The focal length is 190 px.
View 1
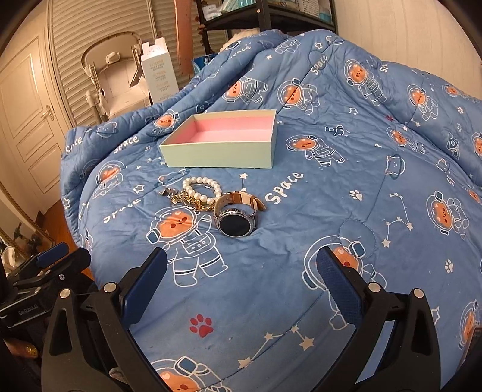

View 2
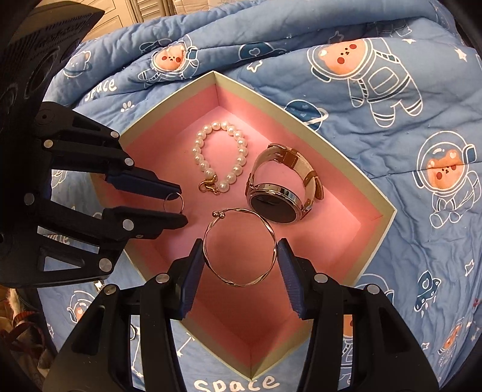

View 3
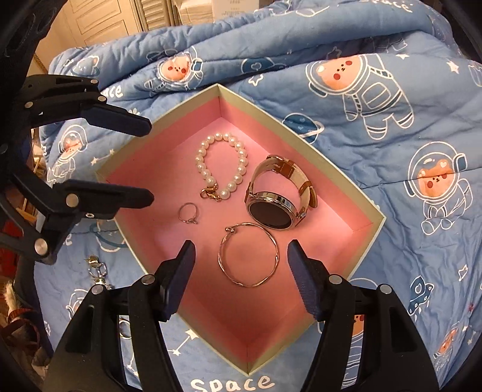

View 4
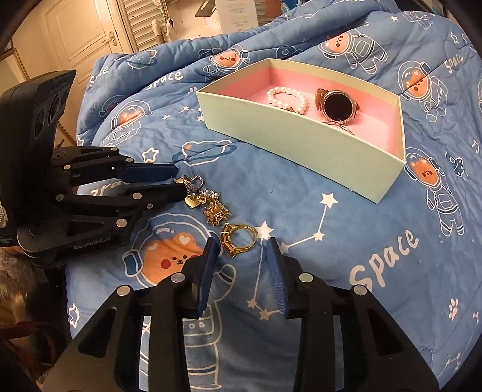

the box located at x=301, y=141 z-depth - 14 centimetres
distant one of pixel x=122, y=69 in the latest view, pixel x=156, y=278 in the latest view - pixel x=122, y=69 in the latest view
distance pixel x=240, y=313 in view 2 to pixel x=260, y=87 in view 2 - 23 centimetres
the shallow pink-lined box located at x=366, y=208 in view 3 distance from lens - 12 centimetres
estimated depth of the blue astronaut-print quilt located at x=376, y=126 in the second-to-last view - 13 centimetres
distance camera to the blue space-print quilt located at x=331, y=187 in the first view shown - 24 centimetres
